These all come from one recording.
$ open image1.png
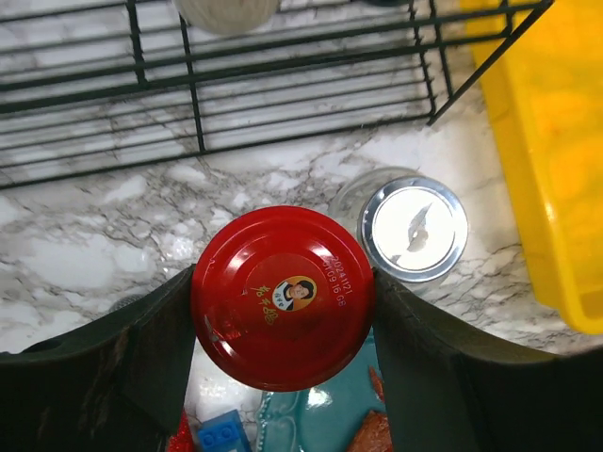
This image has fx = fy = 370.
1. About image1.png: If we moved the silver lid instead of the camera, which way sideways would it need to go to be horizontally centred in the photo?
left
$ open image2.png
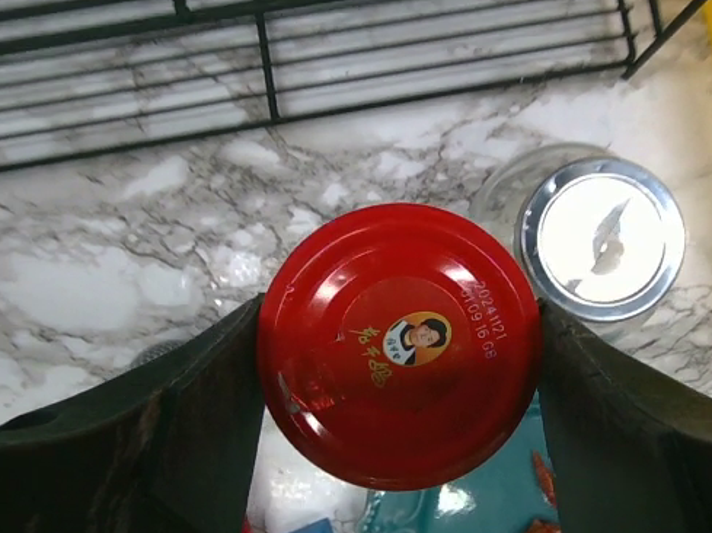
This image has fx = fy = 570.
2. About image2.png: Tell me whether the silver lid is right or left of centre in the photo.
right
